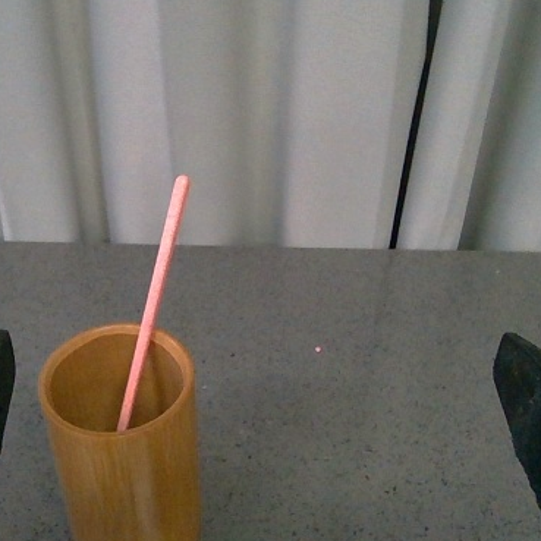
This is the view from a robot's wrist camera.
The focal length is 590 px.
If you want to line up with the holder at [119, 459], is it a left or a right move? left
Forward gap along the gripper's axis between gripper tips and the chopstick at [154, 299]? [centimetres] roughly 18.1 centimetres
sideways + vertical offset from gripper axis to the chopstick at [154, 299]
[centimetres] left by 3.1 centimetres, then down by 13.2 centimetres
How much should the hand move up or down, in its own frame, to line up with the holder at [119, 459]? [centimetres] down by 16.7 centimetres
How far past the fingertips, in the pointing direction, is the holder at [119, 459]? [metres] roughly 0.104 metres
